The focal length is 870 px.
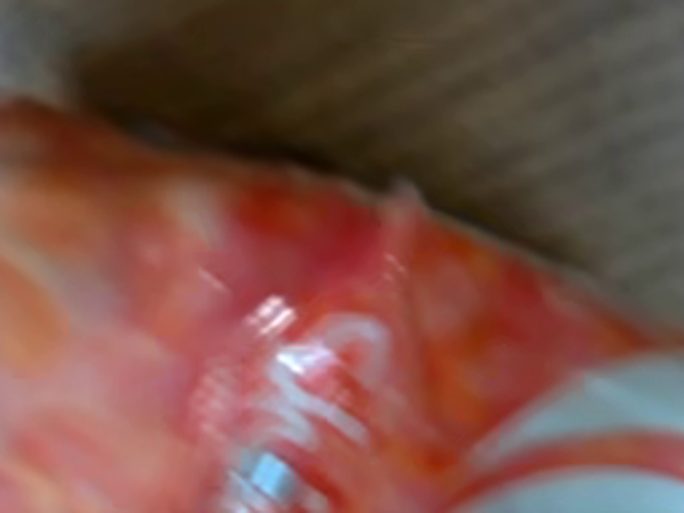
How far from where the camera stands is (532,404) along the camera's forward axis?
2.90 inches

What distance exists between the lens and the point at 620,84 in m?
0.089

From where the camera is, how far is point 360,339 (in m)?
0.074

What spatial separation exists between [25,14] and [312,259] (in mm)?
36

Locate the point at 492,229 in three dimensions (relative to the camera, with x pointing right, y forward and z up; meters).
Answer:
(0.015, 0.095, 0.003)

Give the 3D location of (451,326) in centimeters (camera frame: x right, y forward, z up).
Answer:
(0.9, 7.4, -0.6)

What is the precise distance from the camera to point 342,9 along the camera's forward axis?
84mm

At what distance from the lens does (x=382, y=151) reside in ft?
0.297

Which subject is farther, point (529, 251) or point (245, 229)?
point (529, 251)

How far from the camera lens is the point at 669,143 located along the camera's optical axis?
9.2 centimetres

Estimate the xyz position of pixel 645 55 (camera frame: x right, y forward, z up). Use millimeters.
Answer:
(28, 88, 19)

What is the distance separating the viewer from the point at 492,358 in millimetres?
74

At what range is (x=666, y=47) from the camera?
0.087 meters

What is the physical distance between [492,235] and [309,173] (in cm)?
2.1

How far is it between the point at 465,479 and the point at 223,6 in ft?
0.157

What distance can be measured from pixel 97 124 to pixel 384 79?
0.028 meters

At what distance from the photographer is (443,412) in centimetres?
7.3
